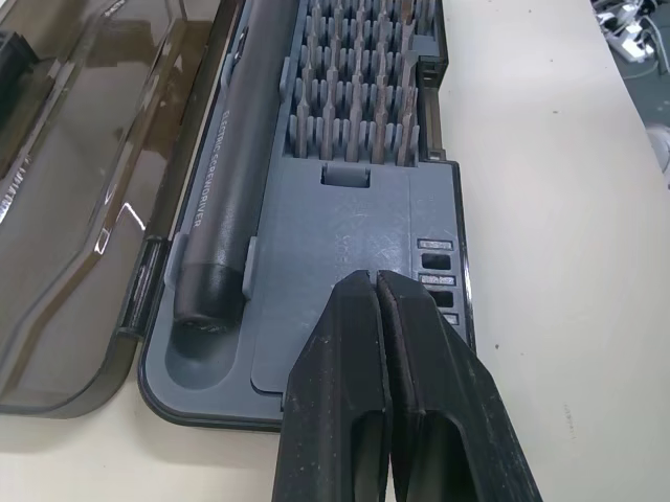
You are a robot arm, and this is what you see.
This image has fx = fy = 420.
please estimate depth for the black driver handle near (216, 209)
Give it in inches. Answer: about 3.9 inches
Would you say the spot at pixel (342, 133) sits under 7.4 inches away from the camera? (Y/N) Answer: Y
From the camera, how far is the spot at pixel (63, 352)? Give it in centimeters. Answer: about 10.3 centimeters
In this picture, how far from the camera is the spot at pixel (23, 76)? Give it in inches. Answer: about 5.5 inches
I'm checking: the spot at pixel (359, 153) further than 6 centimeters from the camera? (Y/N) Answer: Y
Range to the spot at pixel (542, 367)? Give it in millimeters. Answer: about 109 millimeters
